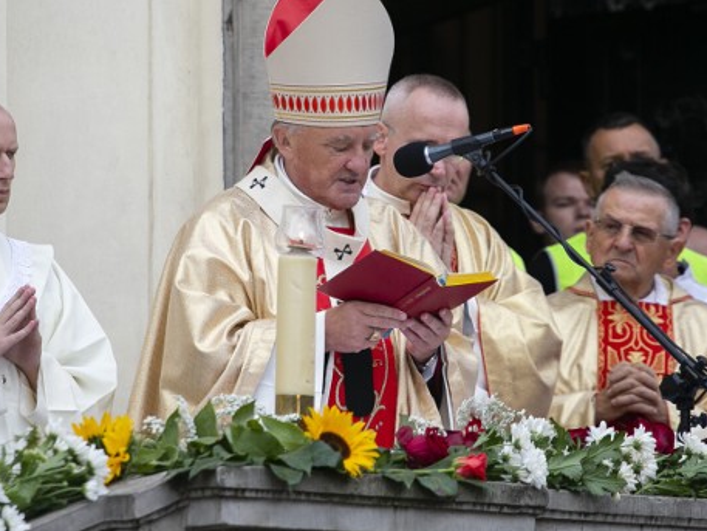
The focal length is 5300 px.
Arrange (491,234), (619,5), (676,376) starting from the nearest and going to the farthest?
(676,376), (491,234), (619,5)

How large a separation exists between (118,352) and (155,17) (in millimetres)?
1161

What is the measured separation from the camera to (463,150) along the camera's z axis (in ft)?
45.6

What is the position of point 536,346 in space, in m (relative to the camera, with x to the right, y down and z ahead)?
(0.56, 0.25, 16.28)

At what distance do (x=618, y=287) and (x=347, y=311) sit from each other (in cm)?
116

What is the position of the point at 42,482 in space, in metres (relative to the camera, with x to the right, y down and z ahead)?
(-0.67, 0.46, 11.35)

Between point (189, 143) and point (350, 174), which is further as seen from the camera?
point (189, 143)

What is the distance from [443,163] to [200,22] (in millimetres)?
1524

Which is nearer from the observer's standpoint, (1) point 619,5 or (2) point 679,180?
(2) point 679,180

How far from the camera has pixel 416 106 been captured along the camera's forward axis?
1681 centimetres

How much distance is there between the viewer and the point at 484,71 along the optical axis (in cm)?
2614

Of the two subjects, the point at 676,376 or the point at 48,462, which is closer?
the point at 48,462

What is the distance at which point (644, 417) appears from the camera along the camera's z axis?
1654 cm

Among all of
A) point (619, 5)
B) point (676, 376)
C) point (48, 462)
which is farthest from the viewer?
point (619, 5)

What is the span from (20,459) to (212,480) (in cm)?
49

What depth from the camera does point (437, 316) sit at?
13985mm

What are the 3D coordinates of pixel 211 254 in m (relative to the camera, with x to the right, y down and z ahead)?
(-0.39, -0.03, 14.65)

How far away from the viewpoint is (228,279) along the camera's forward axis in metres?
14.6

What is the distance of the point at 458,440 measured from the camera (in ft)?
40.5

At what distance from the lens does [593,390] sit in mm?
17441

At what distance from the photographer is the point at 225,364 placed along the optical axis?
14.0 m

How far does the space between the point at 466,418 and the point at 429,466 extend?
8.34 ft

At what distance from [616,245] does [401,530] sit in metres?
5.92
